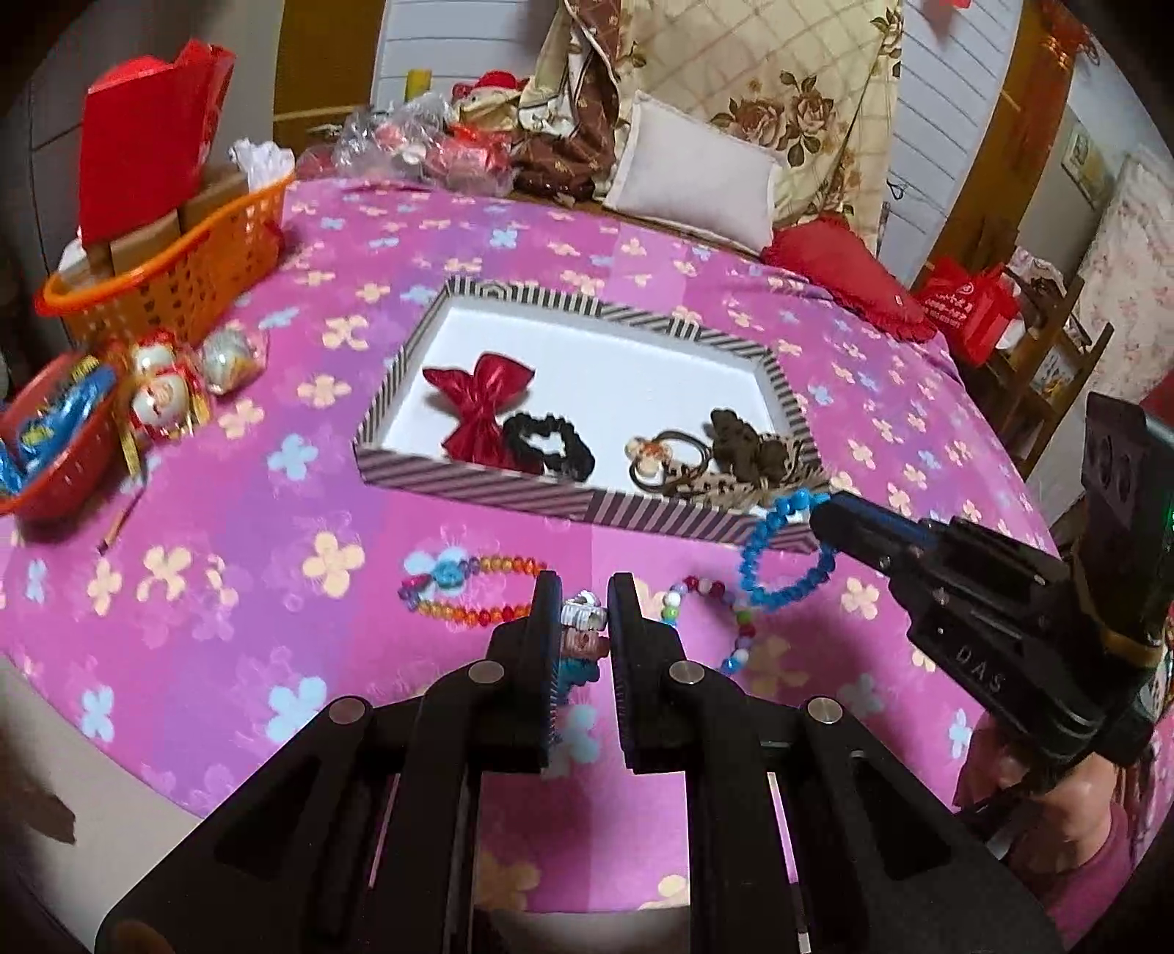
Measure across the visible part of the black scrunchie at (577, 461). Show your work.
Physical size ≈ 6.3 cm
Opposite edges: (502, 435), (591, 453)
Size in pixels = √((591 − 502)² + (453 − 435)²) = 91 px
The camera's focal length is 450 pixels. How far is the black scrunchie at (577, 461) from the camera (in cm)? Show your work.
Distance = focal length × physical size ÷ size in pixels = 450 × 6.3 ÷ 91 = 31.2 cm
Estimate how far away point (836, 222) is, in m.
0.906
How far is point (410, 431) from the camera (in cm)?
30.3
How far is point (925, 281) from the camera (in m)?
1.119
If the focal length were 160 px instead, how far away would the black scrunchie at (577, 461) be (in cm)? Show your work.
Distance = focal length × physical size ÷ size in pixels = 160 × 6.3 ÷ 91 = 11.1 cm
